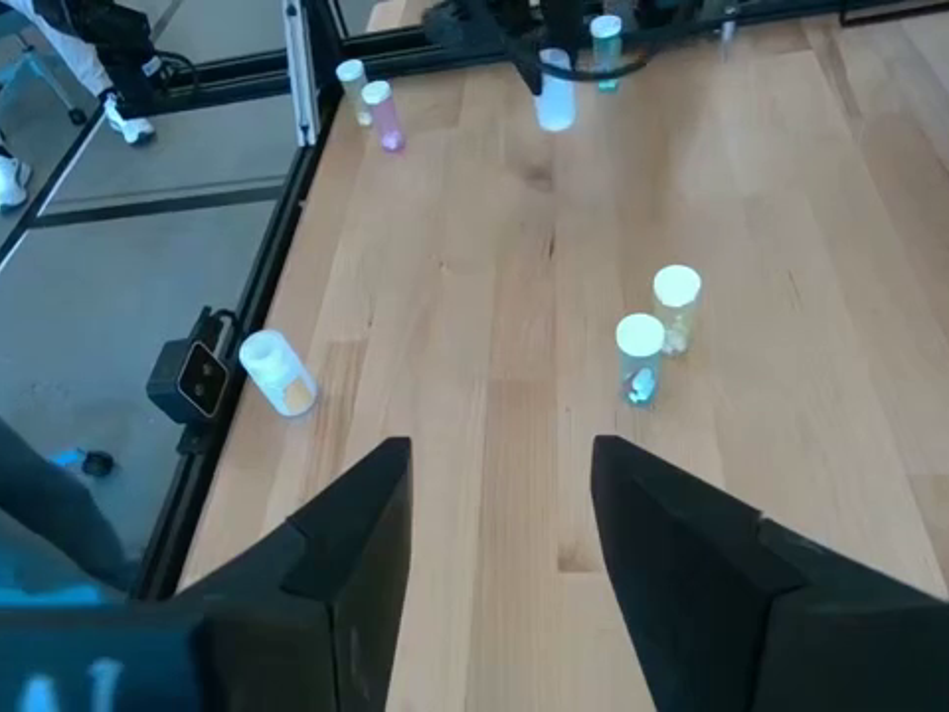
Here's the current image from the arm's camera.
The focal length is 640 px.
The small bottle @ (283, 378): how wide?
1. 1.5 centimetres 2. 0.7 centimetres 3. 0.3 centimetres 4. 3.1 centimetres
4. 3.1 centimetres

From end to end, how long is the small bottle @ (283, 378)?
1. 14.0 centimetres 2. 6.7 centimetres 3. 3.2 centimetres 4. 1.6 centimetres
2. 6.7 centimetres

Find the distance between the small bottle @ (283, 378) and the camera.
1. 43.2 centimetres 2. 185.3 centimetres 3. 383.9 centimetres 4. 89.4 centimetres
1. 43.2 centimetres

